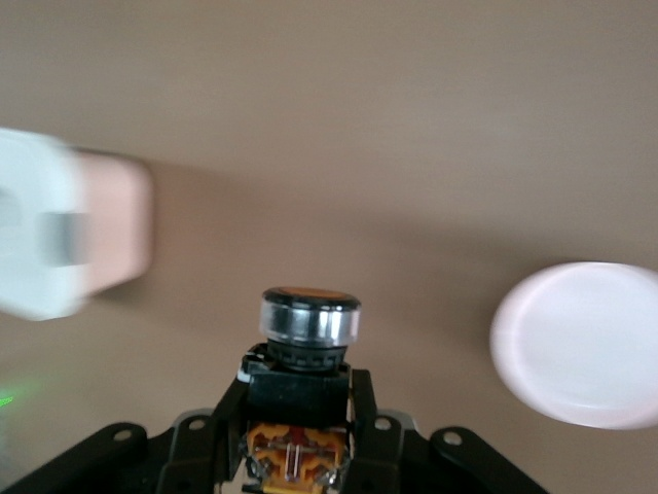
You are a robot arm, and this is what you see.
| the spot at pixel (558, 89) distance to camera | 40.5 centimetres |
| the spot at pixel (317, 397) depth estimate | 13.4 centimetres |
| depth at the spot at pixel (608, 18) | 38.2 centimetres |
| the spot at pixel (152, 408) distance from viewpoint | 68.2 centimetres |
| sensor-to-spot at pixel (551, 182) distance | 42.2 centimetres |
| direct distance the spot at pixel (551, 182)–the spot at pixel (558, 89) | 9.5 centimetres |
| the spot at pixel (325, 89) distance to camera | 48.9 centimetres |
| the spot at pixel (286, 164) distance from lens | 52.3 centimetres |
